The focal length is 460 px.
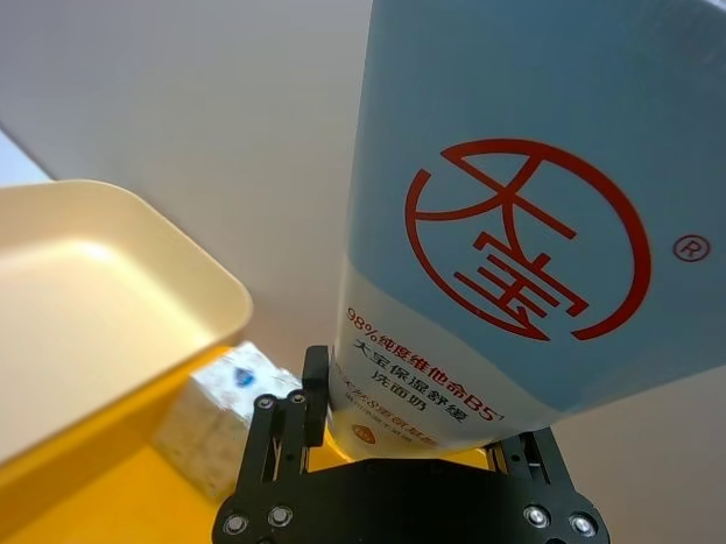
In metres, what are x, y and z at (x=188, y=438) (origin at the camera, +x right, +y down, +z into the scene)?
(-0.129, 0.123, 0.338)

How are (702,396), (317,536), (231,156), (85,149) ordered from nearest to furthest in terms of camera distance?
(317,536) < (702,396) < (231,156) < (85,149)

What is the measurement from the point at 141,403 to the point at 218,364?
2.27 inches

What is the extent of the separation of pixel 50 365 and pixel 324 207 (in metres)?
0.269

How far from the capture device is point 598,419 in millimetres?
310

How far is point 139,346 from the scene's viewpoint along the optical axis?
441 mm

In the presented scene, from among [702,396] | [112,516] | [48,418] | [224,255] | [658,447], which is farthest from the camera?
[224,255]

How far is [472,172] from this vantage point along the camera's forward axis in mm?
64

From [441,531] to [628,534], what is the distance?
30.1 centimetres

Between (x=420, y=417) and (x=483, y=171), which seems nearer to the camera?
(x=483, y=171)

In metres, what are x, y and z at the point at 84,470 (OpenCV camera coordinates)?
(-0.189, 0.134, 0.308)

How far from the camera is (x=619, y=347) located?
69 millimetres

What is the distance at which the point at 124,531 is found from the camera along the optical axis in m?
0.315

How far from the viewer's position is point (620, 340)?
2.68 inches

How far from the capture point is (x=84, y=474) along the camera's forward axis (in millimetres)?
313

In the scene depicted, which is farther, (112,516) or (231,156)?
(231,156)

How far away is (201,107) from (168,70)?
0.171 ft

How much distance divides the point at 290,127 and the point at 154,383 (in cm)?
22.6

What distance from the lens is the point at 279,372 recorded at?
1.154ft

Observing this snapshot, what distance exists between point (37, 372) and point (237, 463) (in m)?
0.198

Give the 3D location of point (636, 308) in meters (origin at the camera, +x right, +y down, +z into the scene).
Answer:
(0.038, 0.005, 0.063)

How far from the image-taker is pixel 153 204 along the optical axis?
49.6cm

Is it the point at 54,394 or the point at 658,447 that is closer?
the point at 658,447
